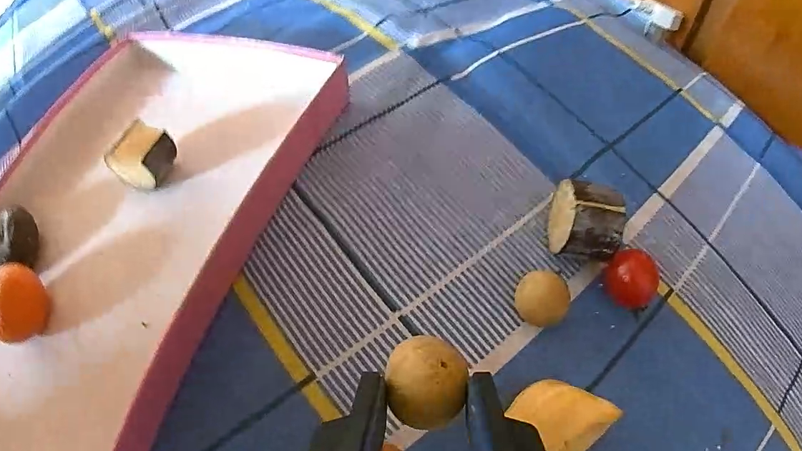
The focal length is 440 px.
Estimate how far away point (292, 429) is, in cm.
15.7
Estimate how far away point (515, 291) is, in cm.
19.3
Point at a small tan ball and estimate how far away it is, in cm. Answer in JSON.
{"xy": [541, 297], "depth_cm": 17.3}
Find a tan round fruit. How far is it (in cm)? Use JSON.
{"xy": [426, 381], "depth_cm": 11.8}
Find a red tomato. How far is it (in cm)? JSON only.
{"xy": [631, 277], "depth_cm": 17.8}
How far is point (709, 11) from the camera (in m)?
0.271
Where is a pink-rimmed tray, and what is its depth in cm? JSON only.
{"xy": [298, 139], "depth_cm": 19.4}
